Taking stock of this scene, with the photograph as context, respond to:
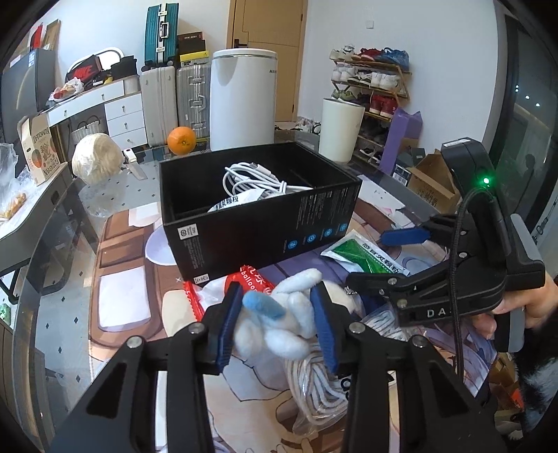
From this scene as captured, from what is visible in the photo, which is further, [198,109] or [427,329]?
[198,109]

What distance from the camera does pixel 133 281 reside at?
167 mm

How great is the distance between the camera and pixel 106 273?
167 mm

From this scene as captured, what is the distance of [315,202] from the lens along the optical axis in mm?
176

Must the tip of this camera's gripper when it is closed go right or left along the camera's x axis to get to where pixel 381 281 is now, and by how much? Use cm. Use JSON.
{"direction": "right", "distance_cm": 7.6}

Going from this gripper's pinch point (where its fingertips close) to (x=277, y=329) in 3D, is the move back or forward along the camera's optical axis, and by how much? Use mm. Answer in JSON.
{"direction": "back", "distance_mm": 34}

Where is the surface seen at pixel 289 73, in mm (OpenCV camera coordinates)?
(135, -1916, 2076)

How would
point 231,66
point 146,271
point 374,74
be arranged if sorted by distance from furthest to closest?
point 374,74 → point 231,66 → point 146,271

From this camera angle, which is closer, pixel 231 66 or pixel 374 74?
pixel 231 66

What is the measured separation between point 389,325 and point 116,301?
0.235m

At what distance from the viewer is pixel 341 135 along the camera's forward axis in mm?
364

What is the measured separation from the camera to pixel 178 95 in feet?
4.510

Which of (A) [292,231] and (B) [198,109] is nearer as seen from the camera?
(A) [292,231]

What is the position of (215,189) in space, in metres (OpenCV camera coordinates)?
(-0.076, -0.051, 0.247)

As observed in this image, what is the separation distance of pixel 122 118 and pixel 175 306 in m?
1.911

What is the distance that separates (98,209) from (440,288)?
1.387 ft

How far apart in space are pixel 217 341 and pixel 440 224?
0.224m

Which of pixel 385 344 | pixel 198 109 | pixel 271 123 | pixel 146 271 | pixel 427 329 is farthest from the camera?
pixel 198 109

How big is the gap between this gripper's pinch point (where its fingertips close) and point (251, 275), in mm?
35

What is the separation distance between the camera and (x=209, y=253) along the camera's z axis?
0.503 feet

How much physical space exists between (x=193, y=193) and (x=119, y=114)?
180.5 cm

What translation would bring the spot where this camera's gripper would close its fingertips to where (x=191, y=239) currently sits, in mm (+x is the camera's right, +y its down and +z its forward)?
(-59, -29, 7)

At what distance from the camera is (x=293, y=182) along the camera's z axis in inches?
11.48

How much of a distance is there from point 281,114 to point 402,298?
2772mm

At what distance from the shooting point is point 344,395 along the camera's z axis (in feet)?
0.309

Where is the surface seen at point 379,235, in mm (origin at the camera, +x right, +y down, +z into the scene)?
(127, 5, 247)

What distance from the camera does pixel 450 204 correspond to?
0.933 m
